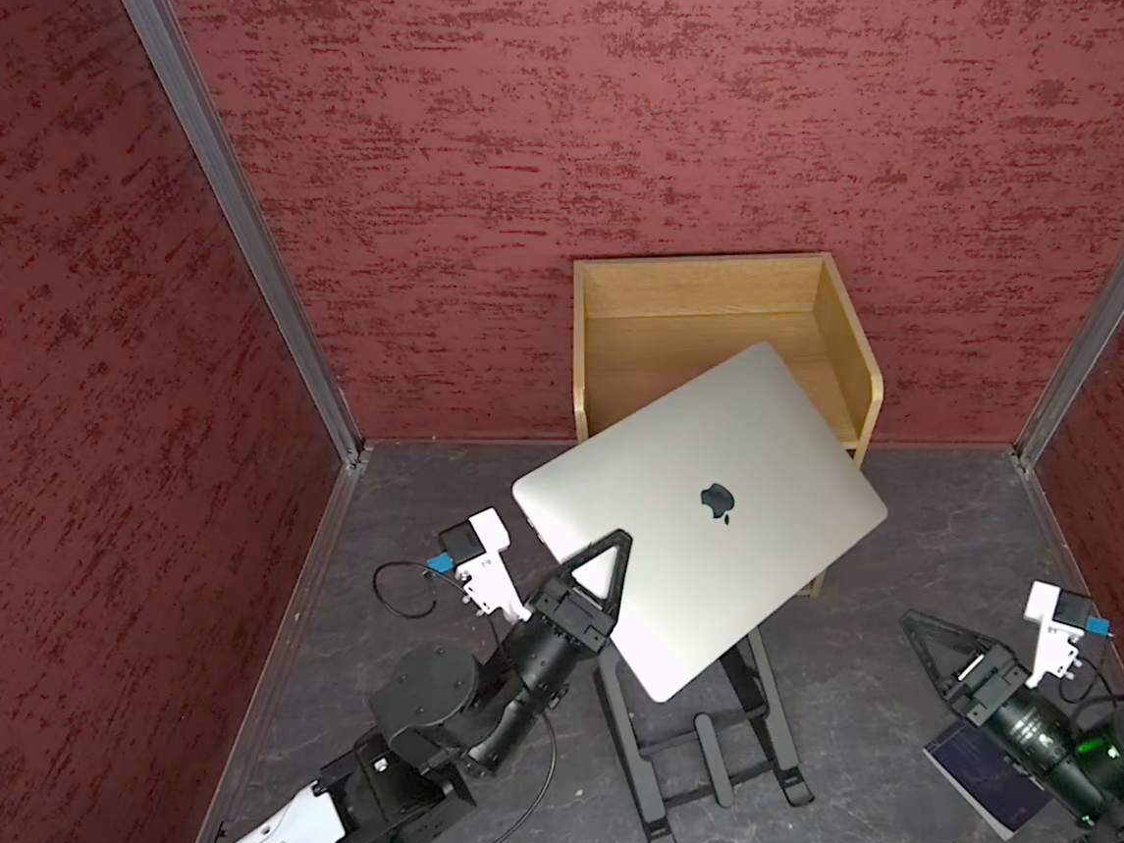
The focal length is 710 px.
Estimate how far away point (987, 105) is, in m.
0.84
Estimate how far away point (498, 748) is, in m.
0.50
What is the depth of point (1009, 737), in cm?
57.9
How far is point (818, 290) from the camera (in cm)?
92.4
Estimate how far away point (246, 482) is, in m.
0.97
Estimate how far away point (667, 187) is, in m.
0.91
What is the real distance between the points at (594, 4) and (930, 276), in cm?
56.3
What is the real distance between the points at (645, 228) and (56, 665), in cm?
81.1
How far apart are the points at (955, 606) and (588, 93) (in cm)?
83.7
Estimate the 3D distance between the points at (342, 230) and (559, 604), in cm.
73.1
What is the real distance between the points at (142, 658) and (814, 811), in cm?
77.7
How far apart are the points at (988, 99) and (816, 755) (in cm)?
81.4
